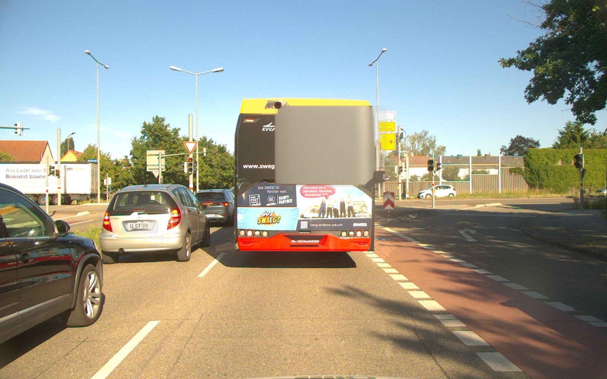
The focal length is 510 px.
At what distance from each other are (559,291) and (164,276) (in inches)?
255

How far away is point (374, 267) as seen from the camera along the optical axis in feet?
32.2

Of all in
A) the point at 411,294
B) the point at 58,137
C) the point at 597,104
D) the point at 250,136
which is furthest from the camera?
the point at 58,137

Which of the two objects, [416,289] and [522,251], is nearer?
[416,289]

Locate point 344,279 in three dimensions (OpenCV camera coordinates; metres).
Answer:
(0.60, 1.48, 8.56)

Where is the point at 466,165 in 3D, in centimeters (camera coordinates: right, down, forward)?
(2036, -258, 6562)

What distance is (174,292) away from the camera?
7.57 metres

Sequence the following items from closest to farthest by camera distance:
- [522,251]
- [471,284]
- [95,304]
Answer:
[95,304] → [471,284] → [522,251]

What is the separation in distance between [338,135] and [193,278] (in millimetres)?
3438

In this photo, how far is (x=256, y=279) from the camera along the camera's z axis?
8.46 meters

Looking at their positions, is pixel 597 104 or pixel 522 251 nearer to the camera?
pixel 522 251

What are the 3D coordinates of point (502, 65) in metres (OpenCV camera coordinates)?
(5.55, -3.29, 14.61)

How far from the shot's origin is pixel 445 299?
6979 millimetres

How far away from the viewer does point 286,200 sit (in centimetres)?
903

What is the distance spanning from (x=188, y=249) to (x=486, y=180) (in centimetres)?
6065

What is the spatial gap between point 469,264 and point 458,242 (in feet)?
13.9

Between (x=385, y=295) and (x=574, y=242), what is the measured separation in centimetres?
840

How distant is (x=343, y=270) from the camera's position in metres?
9.47

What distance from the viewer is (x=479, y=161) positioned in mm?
65865

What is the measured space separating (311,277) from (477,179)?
6087cm

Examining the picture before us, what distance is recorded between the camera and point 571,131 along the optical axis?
76.8 meters

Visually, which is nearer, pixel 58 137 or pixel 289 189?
pixel 289 189

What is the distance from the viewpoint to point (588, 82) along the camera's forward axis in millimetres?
14492
